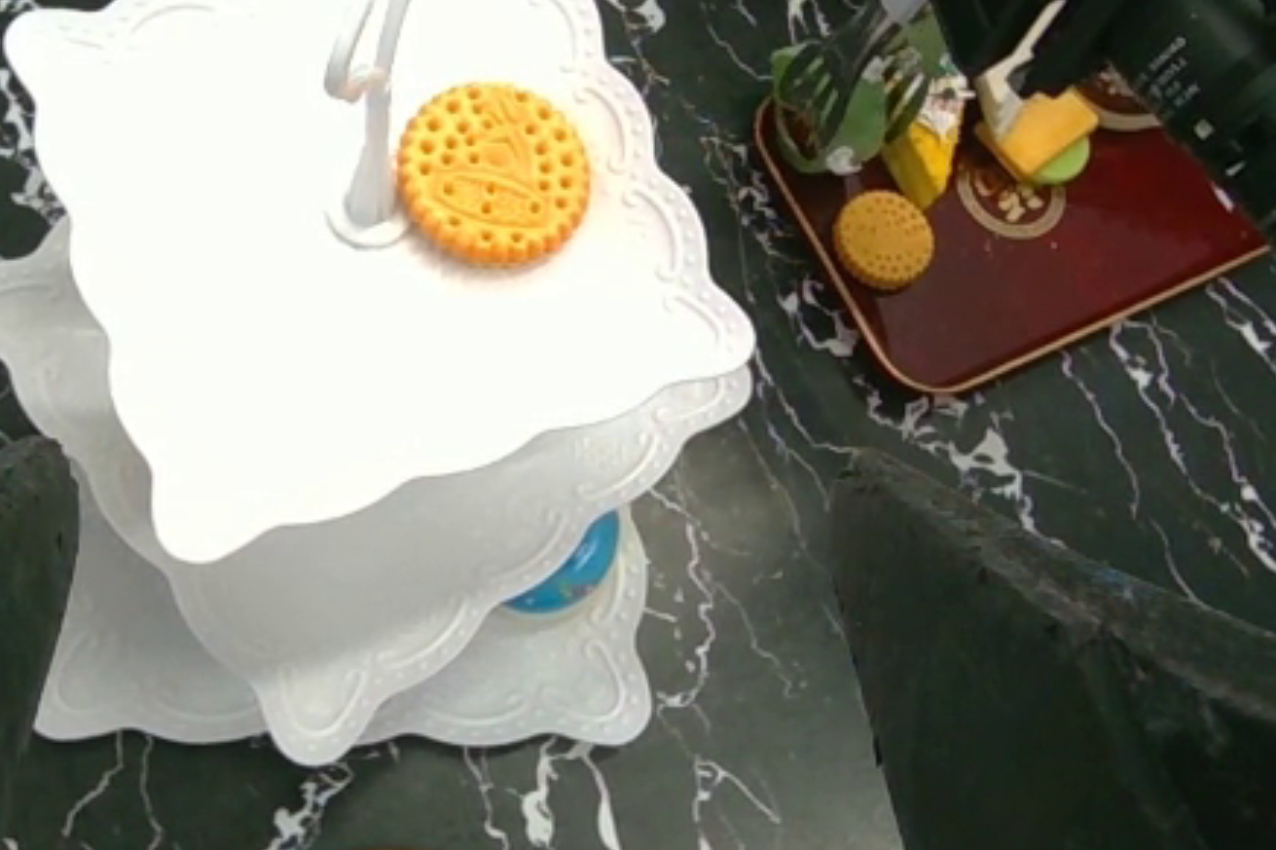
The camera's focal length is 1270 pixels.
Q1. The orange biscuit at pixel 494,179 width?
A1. Around 0.047 metres.

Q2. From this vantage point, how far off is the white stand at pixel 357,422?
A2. Around 0.288 metres.

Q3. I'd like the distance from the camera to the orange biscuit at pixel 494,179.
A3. Around 0.309 metres.

